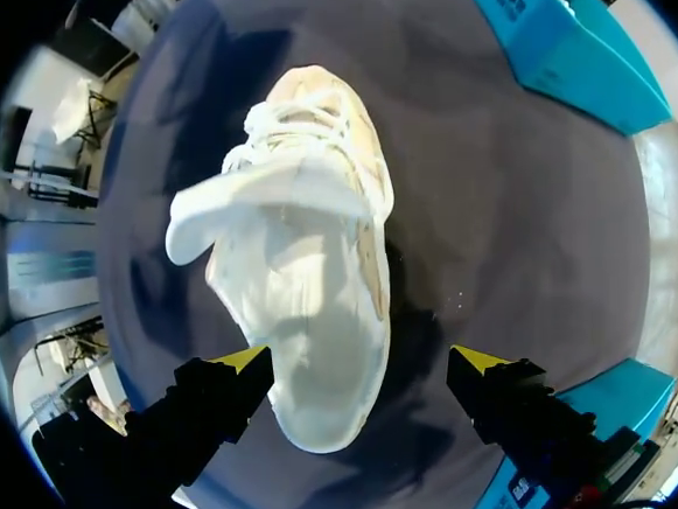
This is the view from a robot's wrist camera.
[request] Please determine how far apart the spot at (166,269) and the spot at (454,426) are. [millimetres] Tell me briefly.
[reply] 382 mm
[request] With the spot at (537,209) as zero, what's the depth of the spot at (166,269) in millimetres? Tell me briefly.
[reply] Around 46 mm, I think.
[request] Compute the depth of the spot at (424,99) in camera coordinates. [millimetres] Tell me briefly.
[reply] Roughly 204 mm from the viewpoint.
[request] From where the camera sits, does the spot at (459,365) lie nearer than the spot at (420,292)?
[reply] yes
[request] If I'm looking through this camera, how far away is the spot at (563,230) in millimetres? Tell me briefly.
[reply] Roughly 189 mm from the viewpoint.
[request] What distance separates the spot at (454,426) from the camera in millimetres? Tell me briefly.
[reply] 207 mm.
